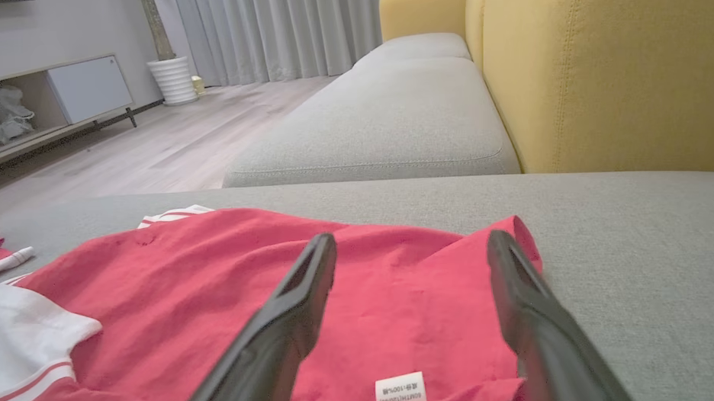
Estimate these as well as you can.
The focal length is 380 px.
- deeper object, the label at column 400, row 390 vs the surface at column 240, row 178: the surface at column 240, row 178
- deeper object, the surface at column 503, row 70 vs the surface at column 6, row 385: the surface at column 503, row 70
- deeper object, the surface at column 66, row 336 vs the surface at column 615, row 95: the surface at column 615, row 95
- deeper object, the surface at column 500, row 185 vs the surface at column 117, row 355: the surface at column 500, row 185
